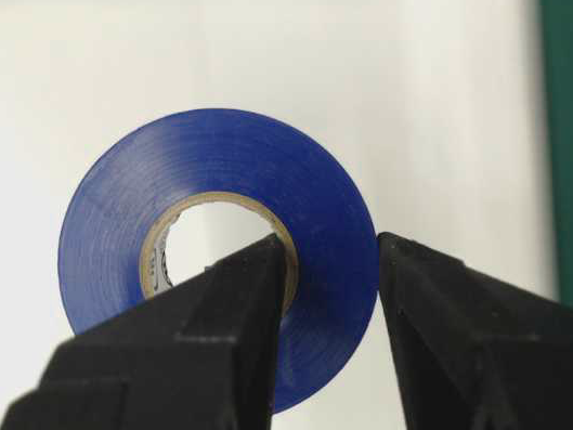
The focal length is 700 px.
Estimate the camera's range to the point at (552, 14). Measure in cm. 28.6 cm
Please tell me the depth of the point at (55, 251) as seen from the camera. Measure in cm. 23.4 cm
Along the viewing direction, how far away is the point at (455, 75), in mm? 260 mm
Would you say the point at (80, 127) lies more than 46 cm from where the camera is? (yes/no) no
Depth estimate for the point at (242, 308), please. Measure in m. 0.100 m
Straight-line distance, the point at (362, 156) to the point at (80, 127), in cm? 10.1 cm
